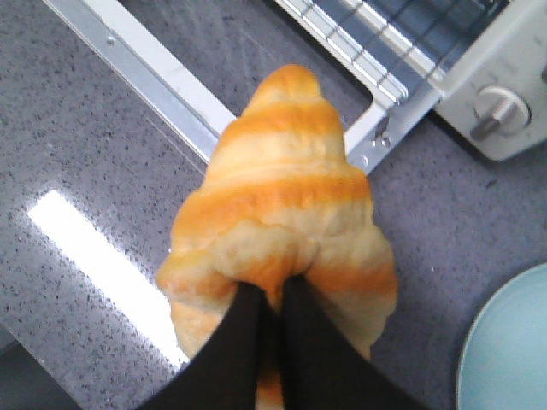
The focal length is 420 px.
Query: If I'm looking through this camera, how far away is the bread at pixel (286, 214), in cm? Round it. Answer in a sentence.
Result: The bread at pixel (286, 214) appears at a camera distance of 12 cm.
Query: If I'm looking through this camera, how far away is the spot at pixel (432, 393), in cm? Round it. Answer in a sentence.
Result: The spot at pixel (432, 393) appears at a camera distance of 31 cm.
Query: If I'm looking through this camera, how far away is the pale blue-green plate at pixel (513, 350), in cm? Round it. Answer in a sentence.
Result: The pale blue-green plate at pixel (513, 350) appears at a camera distance of 32 cm.
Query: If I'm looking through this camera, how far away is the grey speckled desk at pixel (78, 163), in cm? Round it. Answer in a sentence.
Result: The grey speckled desk at pixel (78, 163) appears at a camera distance of 32 cm.
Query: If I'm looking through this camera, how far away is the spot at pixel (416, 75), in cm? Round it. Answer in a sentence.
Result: The spot at pixel (416, 75) appears at a camera distance of 32 cm.
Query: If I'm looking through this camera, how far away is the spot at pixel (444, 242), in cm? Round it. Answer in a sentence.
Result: The spot at pixel (444, 242) appears at a camera distance of 34 cm.
